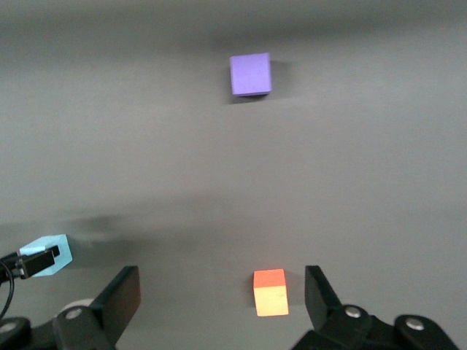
Would a robot that believes the blue block seen at (63, 251) is further left than the orange block seen at (270, 292) in this view be mistaken?
1. yes
2. no
2

Does a push to the left in the image carry the blue block seen at (63, 251) toward or away from the purple block seen at (249, 73)?
1. toward
2. away from
2

